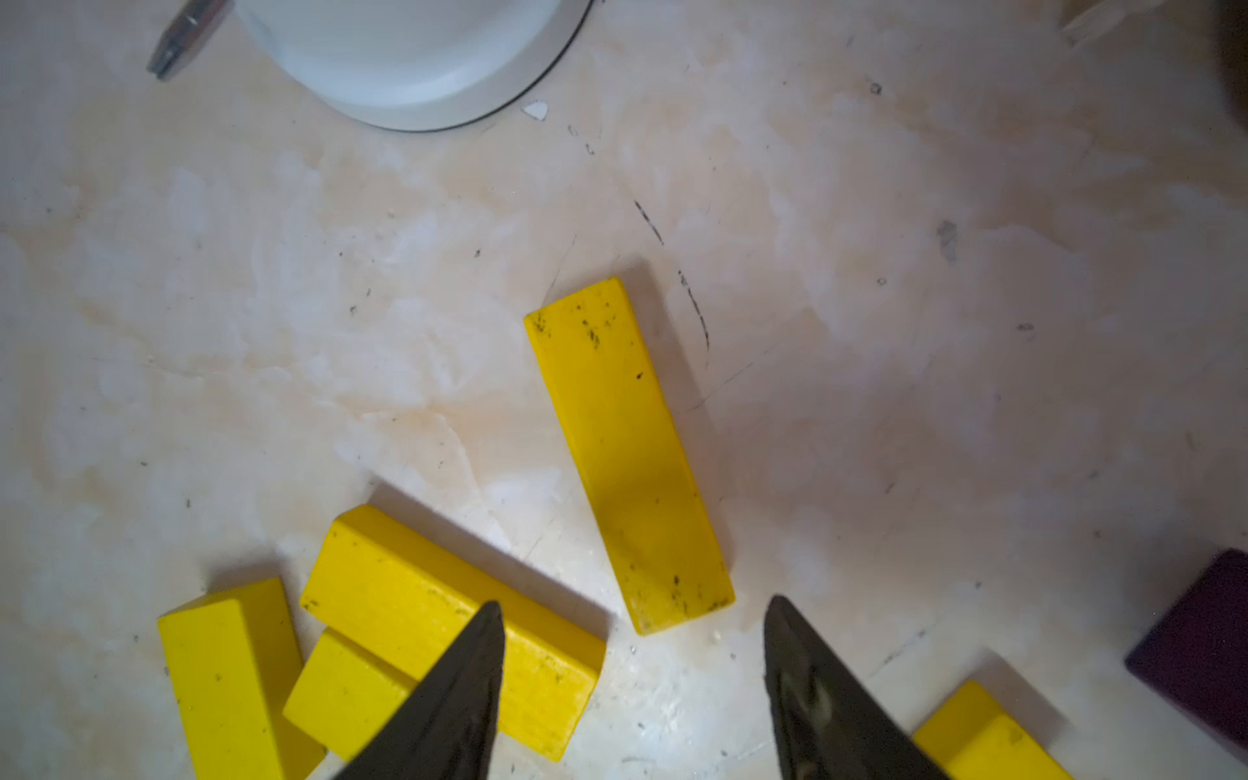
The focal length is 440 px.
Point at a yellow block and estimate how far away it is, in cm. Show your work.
Pixel: (392, 591)
Endpoints: (321, 552), (585, 705)
Apparent size = sqrt((585 - 321)**2 + (705 - 552)**2) = 305 px
Actual size ~ 8.9 cm
Depth = focal length * actual size / apparent size = 440 * 8.9 / 305 = 12.8 cm
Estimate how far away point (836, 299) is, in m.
0.132
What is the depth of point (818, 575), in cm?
13.4
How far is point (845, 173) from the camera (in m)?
0.131
